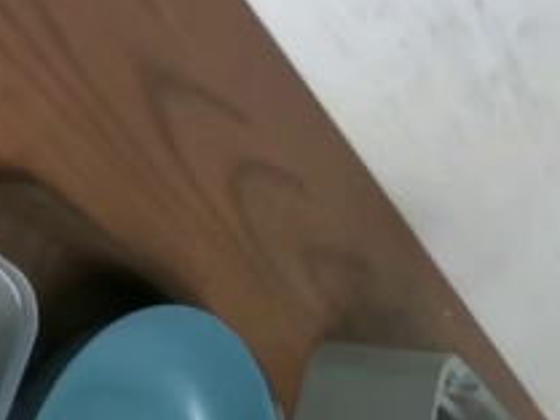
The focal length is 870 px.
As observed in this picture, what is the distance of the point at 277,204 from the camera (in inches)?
23.72

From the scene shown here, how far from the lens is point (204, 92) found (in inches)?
21.19

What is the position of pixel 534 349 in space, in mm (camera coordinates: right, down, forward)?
(266, 149, 933)

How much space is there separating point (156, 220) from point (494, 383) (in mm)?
580

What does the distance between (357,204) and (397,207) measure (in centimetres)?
6.9

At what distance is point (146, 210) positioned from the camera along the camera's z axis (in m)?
0.486

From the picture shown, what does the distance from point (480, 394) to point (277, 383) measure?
0.150 metres

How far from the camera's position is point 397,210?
0.757 m

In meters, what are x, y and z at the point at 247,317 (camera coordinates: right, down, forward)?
(-0.022, 0.071, 0.565)

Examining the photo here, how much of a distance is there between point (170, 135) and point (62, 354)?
17.4 centimetres

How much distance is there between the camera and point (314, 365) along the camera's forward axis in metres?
0.621

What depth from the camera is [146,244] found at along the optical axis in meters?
0.484

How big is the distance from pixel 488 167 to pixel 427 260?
0.157m

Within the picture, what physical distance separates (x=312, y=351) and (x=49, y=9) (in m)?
0.314

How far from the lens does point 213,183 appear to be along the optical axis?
21.31 inches

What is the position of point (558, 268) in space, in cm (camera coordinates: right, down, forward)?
(24.0, 5.3, 77.9)

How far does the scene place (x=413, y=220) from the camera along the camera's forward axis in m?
0.770

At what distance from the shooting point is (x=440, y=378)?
0.573 meters
